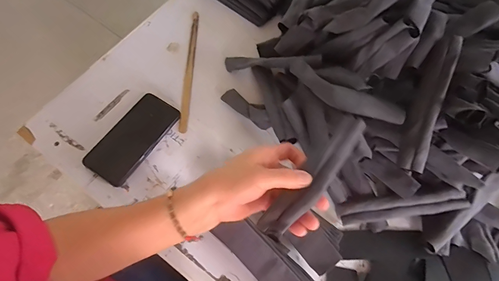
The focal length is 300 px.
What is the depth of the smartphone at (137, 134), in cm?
50.8
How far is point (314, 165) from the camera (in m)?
0.330
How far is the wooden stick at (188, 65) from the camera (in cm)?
57.9
